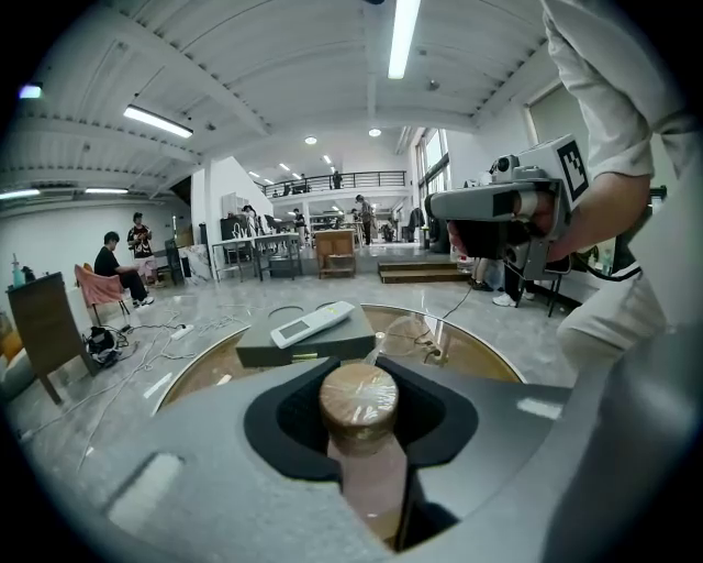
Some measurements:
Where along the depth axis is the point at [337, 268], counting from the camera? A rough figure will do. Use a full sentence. The distance between the lens and the point at [337, 268] is 274 cm.
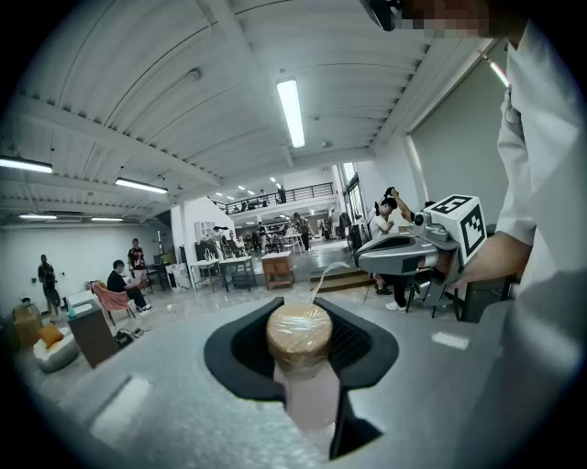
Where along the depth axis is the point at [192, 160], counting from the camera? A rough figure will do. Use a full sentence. The distance between the lens and the point at [192, 160] is 211 cm.
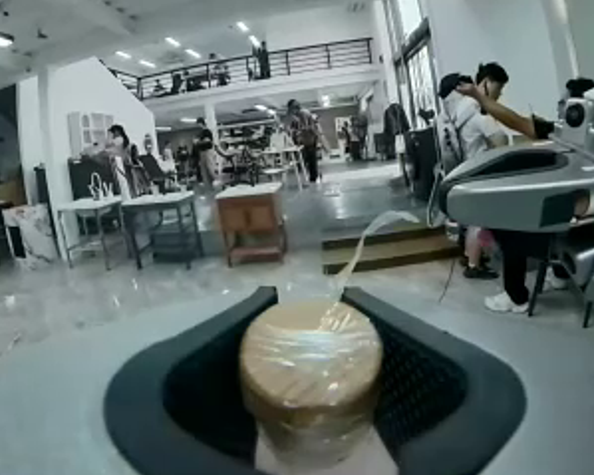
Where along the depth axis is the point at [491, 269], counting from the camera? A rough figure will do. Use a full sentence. The distance between the lens and the point at [491, 269] is 219 cm.
